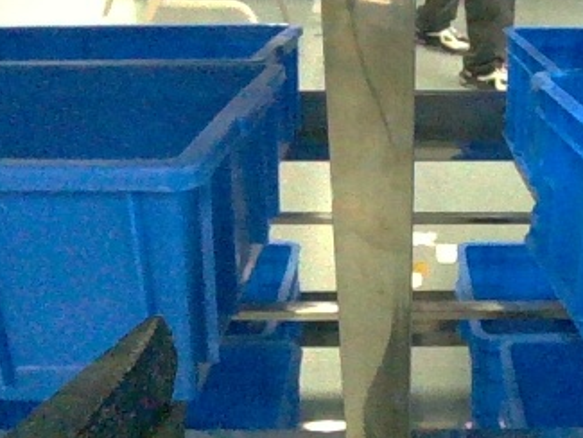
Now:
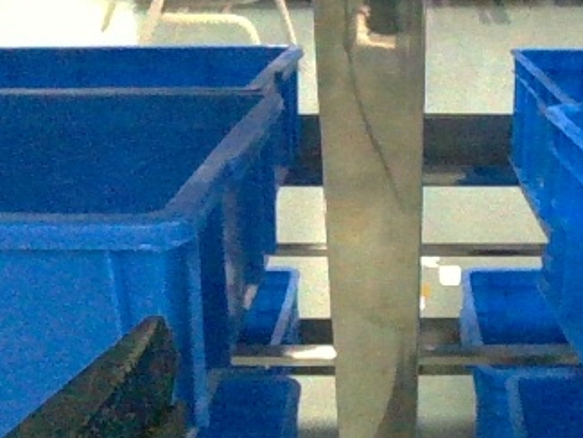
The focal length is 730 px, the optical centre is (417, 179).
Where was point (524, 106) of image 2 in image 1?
[517, 81]
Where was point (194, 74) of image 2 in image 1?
[198, 50]
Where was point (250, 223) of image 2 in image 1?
[256, 181]
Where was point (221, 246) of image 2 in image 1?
[229, 202]
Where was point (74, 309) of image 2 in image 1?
[97, 247]
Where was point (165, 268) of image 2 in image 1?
[180, 208]
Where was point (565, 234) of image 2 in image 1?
[551, 191]
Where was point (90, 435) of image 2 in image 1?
on the gripper
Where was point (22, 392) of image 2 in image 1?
[49, 326]
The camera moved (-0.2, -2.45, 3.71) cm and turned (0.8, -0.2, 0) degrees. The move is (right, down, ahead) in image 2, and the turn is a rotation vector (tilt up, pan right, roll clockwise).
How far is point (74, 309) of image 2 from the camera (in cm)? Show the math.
Match in image 1: (97, 247)
Lens distortion: small
With the camera's turn undone = (97, 247) rotated by (-0.8, 0.2, 0) degrees = (100, 257)
Shift in y = 257 − 309 = -52 px
Pixels from centre = 257 − 179 = 78 px
Depth = (focal length × move down − pixels from centre × move ahead) ÷ shift = (730 × (-2.45) − 78 × 3.71) ÷ (-52) = (-1788.5 − 289.38) ÷ (-52) = -2077.88 ÷ (-52) = 40.0 cm
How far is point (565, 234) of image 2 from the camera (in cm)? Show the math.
Match in image 1: (551, 191)
Lens distortion: small
With the camera's turn undone = (551, 191) rotated by (-0.8, 0.2, 0) degrees = (554, 201)
Shift in y = 201 − 234 = -33 px
Pixels from centre = 201 − 179 = 22 px
Depth = (focal length × move down − pixels from centre × move ahead) ÷ shift = (730 × (-2.45) − 22 × 3.71) ÷ (-33) = (-1788.5 − 81.62) ÷ (-33) = -1870.12 ÷ (-33) = 56.7 cm
